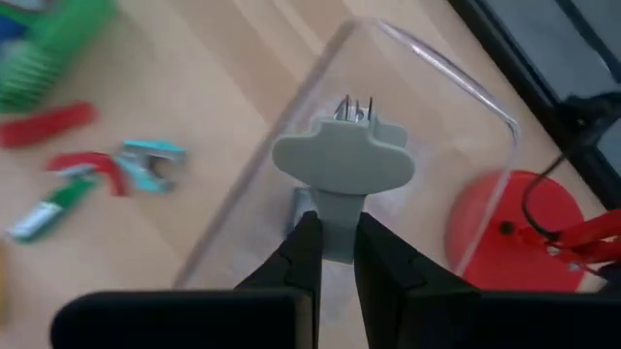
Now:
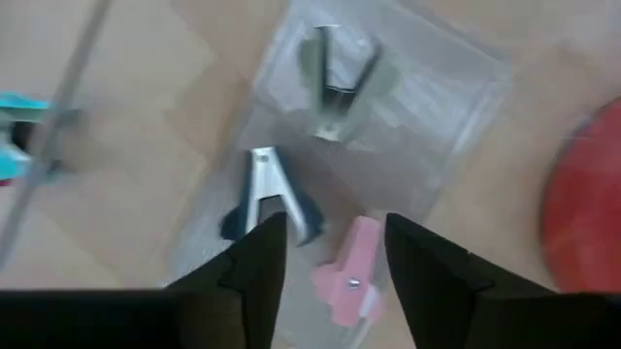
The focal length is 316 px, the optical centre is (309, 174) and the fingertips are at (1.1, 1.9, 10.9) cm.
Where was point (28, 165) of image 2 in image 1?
[162, 183]
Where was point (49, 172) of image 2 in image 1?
[167, 189]
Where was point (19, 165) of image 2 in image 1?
[154, 183]
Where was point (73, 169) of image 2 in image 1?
[182, 188]
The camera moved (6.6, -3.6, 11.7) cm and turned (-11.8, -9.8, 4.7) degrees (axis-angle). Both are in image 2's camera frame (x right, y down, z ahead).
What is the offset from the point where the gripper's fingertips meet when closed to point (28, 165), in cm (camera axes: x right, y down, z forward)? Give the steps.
In image 1: (162, 183)
Lens distortion: small
With the camera's turn undone = (162, 183) rotated by (11.8, 9.8, -4.7) degrees = (221, 128)
Disparity in x = 221 - 28 = 193 px
Pixels from centre = 221 - 309 = -88 px
Depth = (focal length * move right - pixels from centre * move ahead) / disparity = (316 * 6.6 - (-88) * 11.7) / 193 = (2085.6 - (-1029.6)) / 193 = 3115.2 / 193 = 16.1 cm
Right of the camera: about -14.5 cm
Down from the camera: about -0.5 cm
Offset = (right, down, depth) - fingertips = (-14.5, -0.5, 16.1) - (1.1, 1.9, 10.9) = (-15.6, -2.4, 5.2) cm
Between the fingers? no
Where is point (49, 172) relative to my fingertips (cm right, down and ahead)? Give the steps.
In image 1: (167, 189)
Lens distortion: small
With the camera's turn undone = (167, 189) rotated by (11.8, 9.8, -4.7) degrees = (226, 133)
Disparity in x = 226 - 49 = 177 px
Pixels from centre = 226 - 309 = -83 px
Depth = (focal length * move right - pixels from centre * move ahead) / disparity = (316 * 6.6 - (-83) * 11.7) / 177 = (2085.6 - (-971.1)) / 177 = 3056.7 / 177 = 17.3 cm
Right of the camera: about -14.4 cm
Down from the camera: about -0.2 cm
Offset = (right, down, depth) - fingertips = (-14.4, -0.2, 17.3) - (1.1, 1.9, 10.9) = (-15.5, -2.1, 6.4) cm
Between the fingers? no
